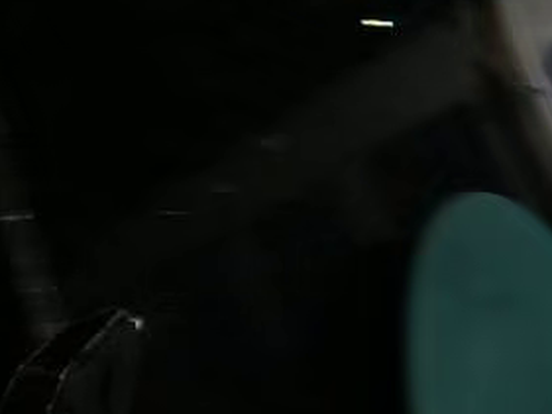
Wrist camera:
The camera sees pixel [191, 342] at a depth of 7 inches.
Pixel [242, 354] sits 7 inches from the camera.
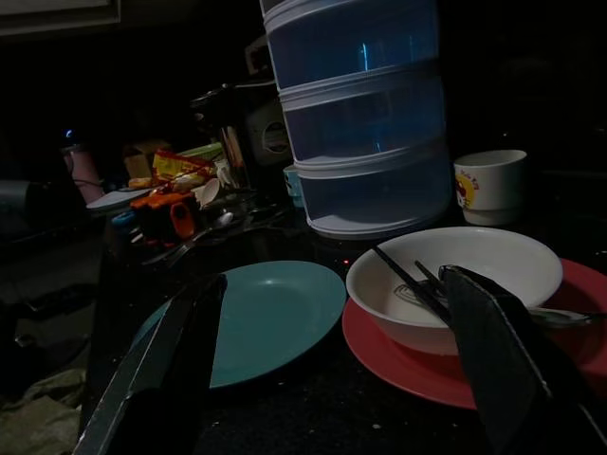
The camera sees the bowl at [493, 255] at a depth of 13 inches.
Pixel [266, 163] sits 32 inches from the camera.
